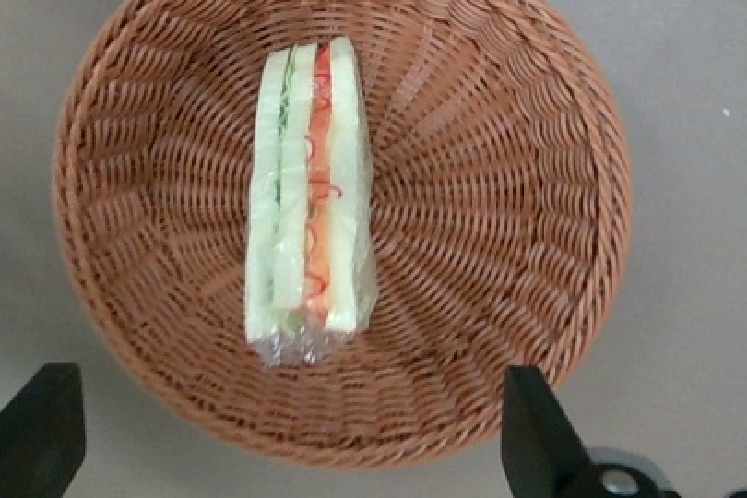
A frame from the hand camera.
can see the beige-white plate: No
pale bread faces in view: Yes
